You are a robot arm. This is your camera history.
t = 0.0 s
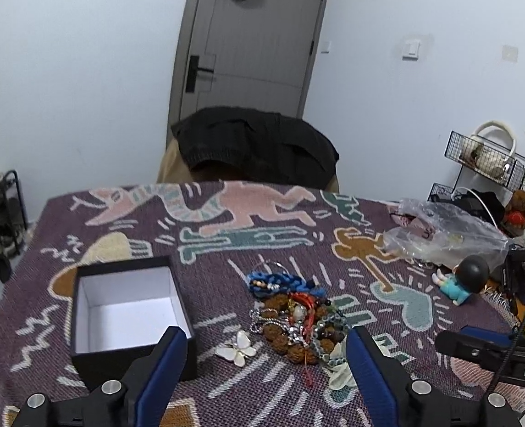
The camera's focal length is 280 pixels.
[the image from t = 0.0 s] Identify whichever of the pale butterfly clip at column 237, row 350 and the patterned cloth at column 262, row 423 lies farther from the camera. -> the pale butterfly clip
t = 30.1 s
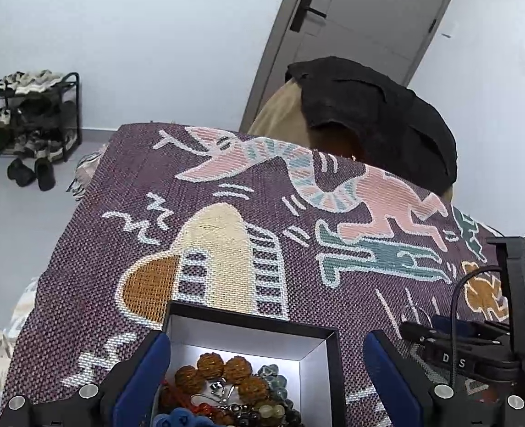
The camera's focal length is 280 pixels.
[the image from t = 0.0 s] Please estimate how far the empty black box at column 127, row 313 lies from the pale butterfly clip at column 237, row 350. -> 12.7 centimeters
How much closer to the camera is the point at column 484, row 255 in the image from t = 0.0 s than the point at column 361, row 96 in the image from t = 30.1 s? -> 14.2 centimeters
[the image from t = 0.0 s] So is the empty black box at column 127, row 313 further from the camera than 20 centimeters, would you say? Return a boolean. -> true
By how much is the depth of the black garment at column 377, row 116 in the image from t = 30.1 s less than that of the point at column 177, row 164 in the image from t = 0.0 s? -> 13.1 centimeters
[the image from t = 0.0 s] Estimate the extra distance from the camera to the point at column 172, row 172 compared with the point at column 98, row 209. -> 25.5 centimeters
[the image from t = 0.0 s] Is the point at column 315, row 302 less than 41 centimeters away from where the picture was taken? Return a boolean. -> true
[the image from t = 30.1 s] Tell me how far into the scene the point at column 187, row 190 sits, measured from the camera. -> 30.9 centimeters
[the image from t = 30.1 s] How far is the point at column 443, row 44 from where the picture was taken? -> 117.5 centimeters
